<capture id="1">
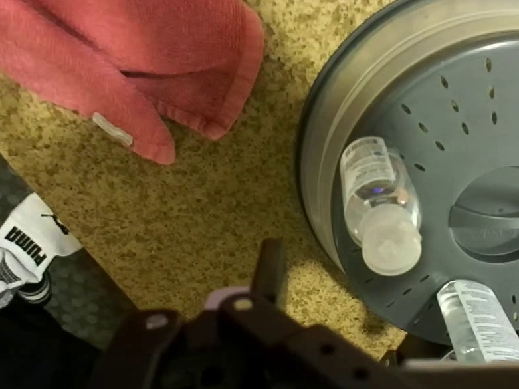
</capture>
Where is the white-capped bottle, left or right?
Right
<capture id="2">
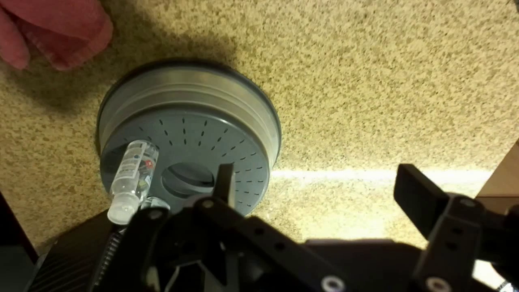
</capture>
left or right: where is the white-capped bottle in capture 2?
Left
